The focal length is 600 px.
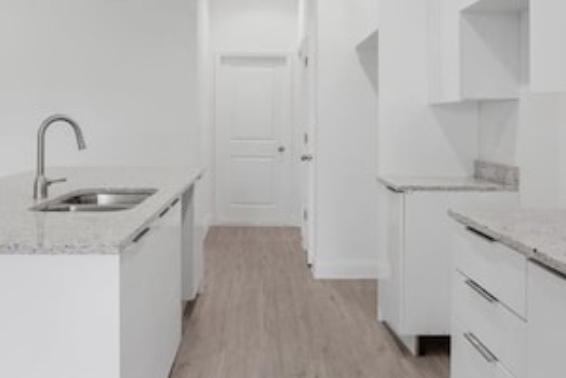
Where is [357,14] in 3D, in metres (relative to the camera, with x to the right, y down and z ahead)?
(0.53, -1.27, 4.25)

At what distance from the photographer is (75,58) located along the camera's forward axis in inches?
220

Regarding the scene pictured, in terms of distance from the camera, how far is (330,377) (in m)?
2.93

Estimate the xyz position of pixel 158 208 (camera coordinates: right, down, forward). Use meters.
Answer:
(-0.43, 0.06, 2.12)

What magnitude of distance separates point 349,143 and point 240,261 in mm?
1444

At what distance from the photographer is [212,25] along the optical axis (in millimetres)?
6824

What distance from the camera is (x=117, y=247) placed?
61.5 inches

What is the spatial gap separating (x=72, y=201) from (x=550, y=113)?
7.12 feet

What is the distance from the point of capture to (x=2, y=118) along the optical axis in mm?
5645

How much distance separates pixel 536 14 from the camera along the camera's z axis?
1.98 m

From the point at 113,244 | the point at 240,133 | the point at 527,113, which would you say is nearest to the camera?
the point at 113,244

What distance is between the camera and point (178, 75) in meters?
5.63

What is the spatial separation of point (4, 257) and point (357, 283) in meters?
3.26

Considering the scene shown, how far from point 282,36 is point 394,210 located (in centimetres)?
414

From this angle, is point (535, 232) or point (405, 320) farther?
point (405, 320)

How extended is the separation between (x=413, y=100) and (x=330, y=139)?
118cm

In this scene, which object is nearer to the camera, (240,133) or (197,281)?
(197,281)

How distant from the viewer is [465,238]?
2076mm

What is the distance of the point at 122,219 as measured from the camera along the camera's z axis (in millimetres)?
1829

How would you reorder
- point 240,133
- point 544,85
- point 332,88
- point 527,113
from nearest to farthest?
point 544,85, point 527,113, point 332,88, point 240,133

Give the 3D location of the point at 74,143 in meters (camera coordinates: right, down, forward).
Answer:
(-1.99, -0.45, 5.72)

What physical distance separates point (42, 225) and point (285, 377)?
5.13 ft

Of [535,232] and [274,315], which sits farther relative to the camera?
[274,315]
